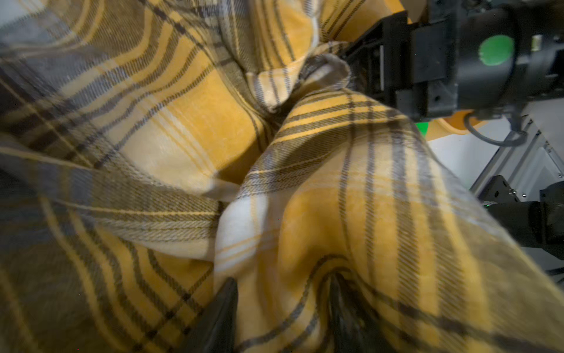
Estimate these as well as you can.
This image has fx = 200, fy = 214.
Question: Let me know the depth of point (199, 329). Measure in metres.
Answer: 0.065 metres.

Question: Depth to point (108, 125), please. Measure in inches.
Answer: 4.1 inches.

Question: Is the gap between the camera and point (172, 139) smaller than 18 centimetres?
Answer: Yes.

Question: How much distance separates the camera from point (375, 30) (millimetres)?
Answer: 130 millimetres.

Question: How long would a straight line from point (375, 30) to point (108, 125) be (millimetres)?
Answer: 169 millimetres.

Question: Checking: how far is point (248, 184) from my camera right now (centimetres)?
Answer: 9.8 centimetres.

